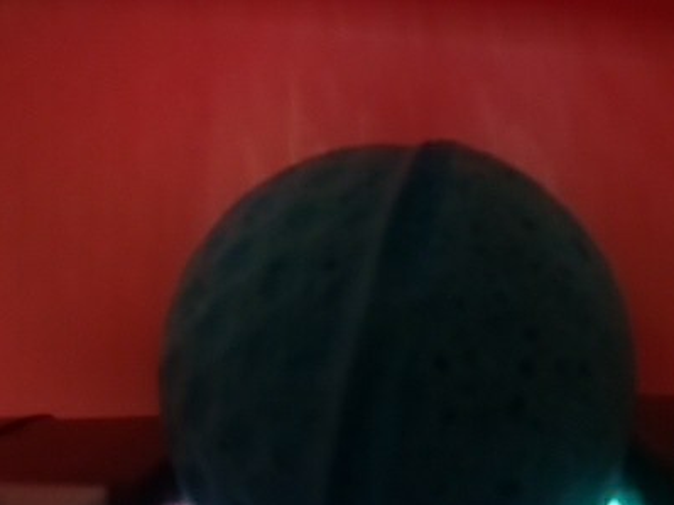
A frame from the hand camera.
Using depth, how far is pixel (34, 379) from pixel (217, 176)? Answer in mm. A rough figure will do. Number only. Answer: 49
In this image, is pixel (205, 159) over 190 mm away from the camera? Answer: Nope.
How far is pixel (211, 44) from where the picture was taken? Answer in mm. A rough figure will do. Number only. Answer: 90
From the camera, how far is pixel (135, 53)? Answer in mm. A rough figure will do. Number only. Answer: 91
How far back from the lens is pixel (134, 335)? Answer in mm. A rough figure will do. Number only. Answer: 97
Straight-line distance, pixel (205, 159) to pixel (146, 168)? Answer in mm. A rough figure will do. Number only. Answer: 10
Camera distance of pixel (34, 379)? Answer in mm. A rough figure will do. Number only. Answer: 100
